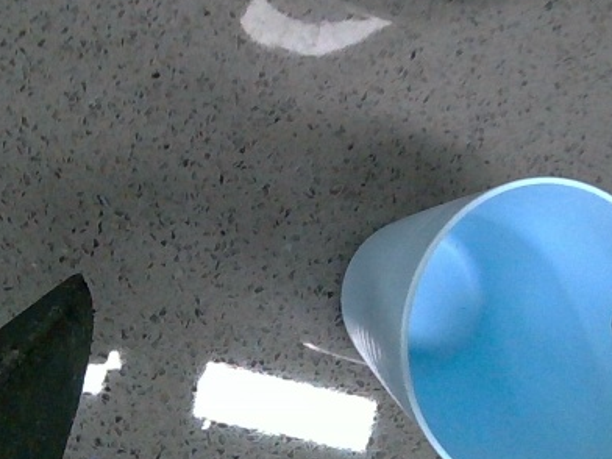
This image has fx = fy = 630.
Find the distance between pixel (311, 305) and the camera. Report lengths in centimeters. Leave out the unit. 22.1
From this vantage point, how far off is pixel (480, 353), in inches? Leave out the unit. 8.6
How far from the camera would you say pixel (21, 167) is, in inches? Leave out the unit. 7.8
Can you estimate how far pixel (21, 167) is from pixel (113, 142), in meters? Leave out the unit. 0.030
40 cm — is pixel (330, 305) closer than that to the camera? Yes.
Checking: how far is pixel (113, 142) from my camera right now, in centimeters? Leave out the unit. 20.4
